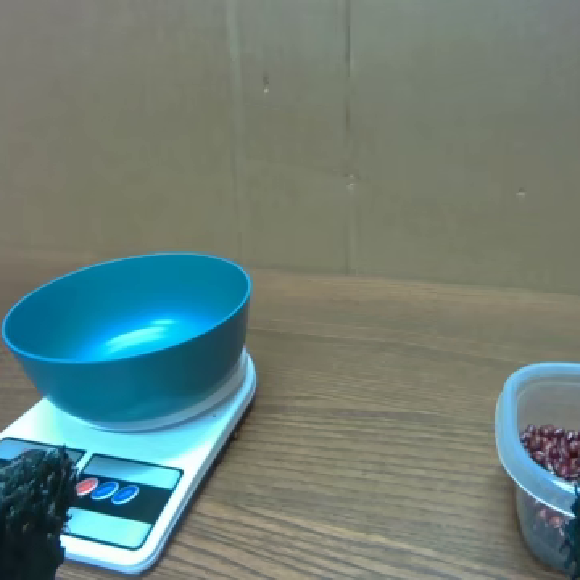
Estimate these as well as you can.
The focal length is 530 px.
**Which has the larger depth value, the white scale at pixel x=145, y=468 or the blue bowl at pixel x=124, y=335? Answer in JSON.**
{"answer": "blue bowl"}

